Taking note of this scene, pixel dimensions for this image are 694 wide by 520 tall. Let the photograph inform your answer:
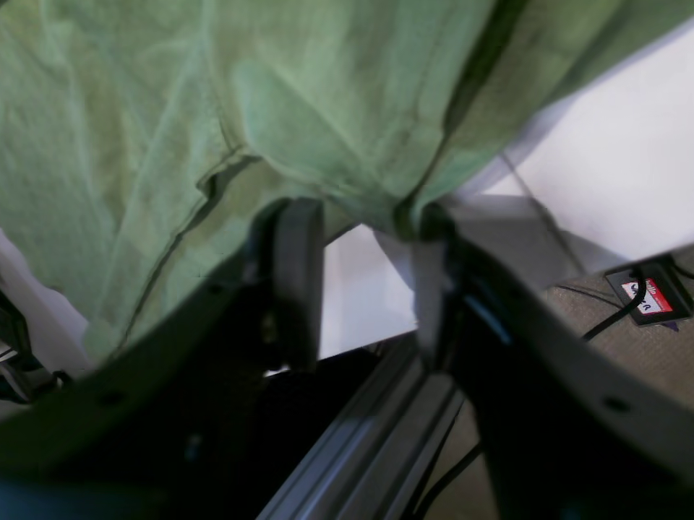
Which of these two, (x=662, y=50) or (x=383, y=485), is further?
(x=383, y=485)

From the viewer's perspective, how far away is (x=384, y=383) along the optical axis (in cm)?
32.4

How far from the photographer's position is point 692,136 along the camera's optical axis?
3.09 inches

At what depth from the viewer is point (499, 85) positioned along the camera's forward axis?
83 millimetres

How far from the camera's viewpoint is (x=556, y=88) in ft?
0.287

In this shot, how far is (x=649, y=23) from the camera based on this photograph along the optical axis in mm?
73

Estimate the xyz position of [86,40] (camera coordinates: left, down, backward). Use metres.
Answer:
(0.100, -0.084, -0.155)

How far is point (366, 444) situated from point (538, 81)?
27.5 centimetres

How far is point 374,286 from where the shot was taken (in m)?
0.156

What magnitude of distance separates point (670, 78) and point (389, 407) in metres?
0.283

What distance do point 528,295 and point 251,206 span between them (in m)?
0.102

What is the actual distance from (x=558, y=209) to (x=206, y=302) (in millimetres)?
89

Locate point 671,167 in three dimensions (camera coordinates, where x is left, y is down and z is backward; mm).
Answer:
(-71, -20, -83)

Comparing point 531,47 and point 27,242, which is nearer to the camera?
point 531,47

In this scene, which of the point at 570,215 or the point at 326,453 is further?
the point at 326,453

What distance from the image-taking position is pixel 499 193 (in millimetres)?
98

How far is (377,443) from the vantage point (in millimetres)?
296
